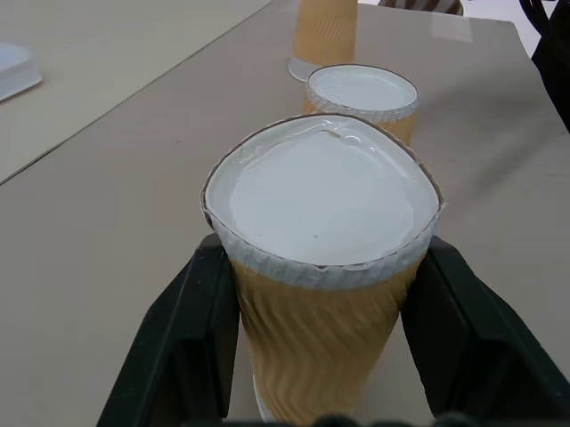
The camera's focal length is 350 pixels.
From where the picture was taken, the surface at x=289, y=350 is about 0.073 meters away.
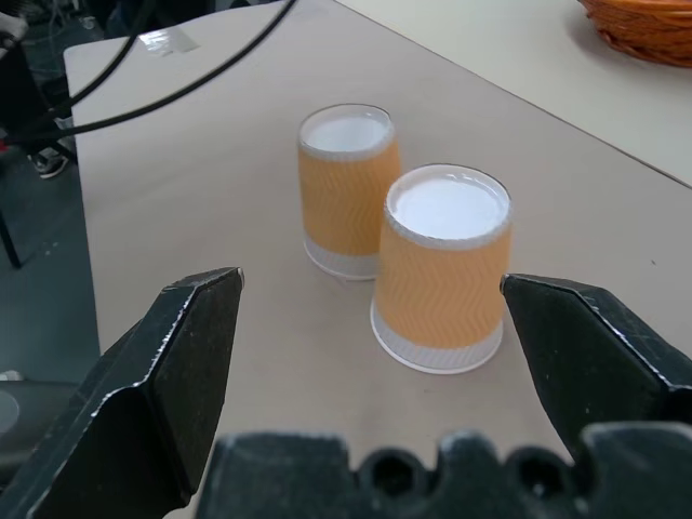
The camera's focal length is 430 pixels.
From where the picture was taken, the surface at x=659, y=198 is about 0.291 meters away.
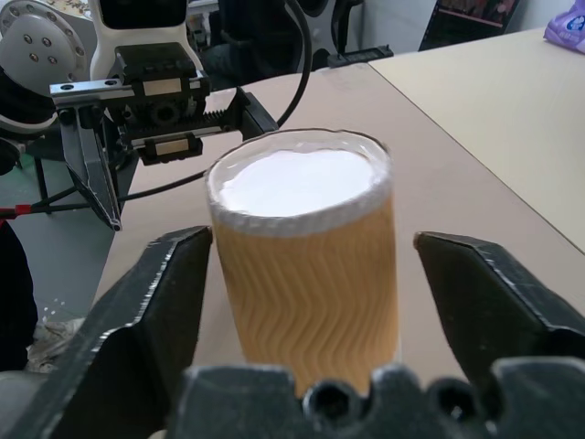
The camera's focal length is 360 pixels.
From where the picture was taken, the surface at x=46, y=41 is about 0.233 meters away.
